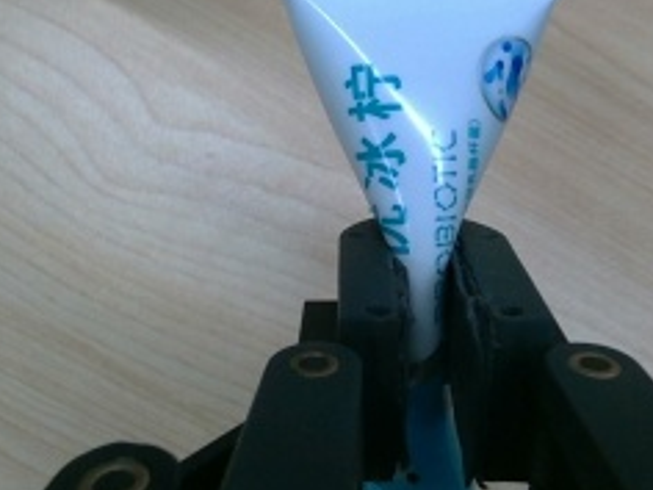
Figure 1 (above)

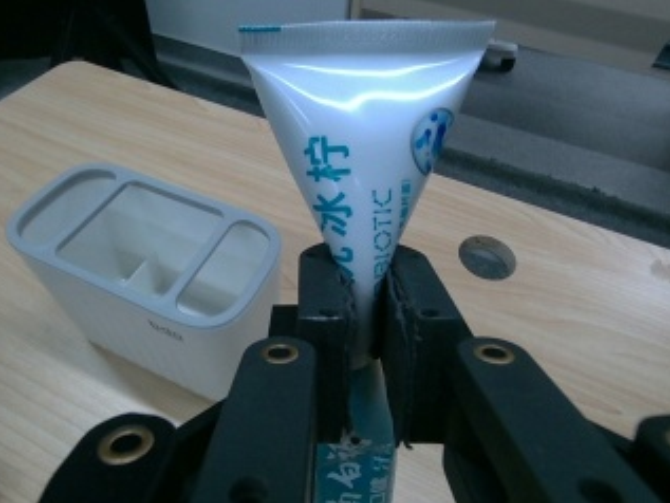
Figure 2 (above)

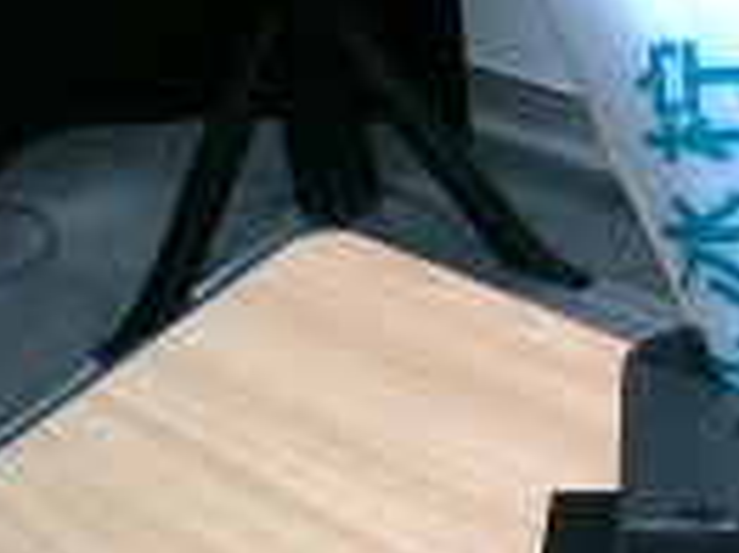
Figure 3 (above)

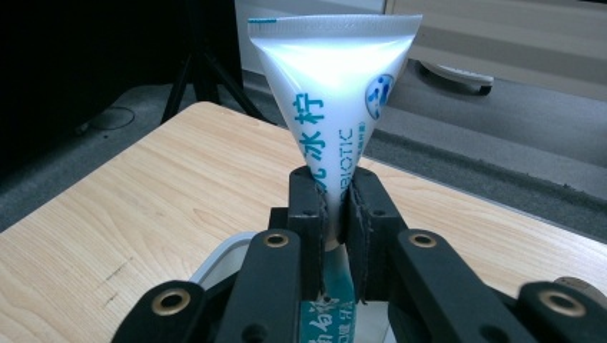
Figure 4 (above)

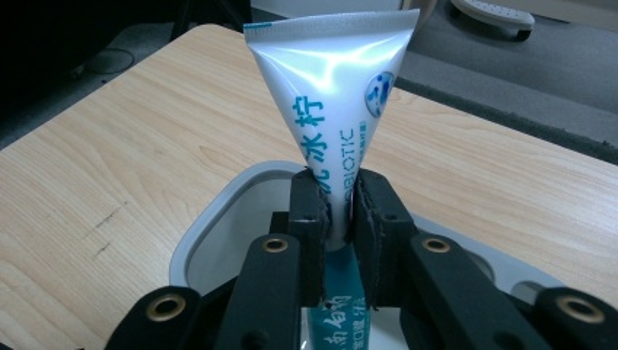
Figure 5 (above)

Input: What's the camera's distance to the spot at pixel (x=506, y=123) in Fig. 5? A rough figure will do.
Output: 1164 mm.
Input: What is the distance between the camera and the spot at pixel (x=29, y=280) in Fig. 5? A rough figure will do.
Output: 228 mm.
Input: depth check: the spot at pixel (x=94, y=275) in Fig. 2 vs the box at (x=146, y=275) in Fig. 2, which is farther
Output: The box at (x=146, y=275) in Fig. 2.
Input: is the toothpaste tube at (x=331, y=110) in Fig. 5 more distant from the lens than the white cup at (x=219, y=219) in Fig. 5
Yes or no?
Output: No.
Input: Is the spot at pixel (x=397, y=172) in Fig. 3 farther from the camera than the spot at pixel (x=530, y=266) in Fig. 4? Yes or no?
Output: Yes.
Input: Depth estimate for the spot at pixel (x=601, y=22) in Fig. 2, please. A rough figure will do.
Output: 1134 mm.
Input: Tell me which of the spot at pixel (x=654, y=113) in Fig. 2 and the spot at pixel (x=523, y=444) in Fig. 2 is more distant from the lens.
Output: The spot at pixel (x=654, y=113) in Fig. 2.
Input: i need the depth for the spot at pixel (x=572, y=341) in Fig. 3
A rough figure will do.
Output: 508 mm.
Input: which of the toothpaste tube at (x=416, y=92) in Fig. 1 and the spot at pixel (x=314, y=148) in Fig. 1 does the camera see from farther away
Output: The spot at pixel (x=314, y=148) in Fig. 1.
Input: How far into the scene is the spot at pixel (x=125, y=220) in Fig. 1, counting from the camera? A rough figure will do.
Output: 197 mm.
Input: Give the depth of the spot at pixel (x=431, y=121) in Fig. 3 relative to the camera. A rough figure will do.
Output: 1446 mm.
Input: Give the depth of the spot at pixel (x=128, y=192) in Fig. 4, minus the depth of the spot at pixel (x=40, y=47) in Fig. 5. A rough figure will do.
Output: -761 mm.
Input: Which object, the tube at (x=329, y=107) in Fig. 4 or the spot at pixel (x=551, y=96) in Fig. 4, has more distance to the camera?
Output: The spot at pixel (x=551, y=96) in Fig. 4.
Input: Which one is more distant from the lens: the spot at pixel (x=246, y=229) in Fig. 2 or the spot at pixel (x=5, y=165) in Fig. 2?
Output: The spot at pixel (x=5, y=165) in Fig. 2.
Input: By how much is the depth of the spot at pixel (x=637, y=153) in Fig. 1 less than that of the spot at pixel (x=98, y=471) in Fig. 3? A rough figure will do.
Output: 293 mm.
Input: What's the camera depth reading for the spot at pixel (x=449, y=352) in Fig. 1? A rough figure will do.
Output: 93 mm.
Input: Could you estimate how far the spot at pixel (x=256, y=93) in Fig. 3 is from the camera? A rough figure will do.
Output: 1526 mm.
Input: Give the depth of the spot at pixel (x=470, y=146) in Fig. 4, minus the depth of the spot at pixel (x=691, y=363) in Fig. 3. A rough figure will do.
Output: 1250 mm.
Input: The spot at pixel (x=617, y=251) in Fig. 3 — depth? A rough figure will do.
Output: 1550 mm.
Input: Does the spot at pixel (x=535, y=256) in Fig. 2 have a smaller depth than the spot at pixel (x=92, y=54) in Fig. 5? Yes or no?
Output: Yes.
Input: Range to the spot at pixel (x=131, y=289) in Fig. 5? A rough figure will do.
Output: 224 mm.
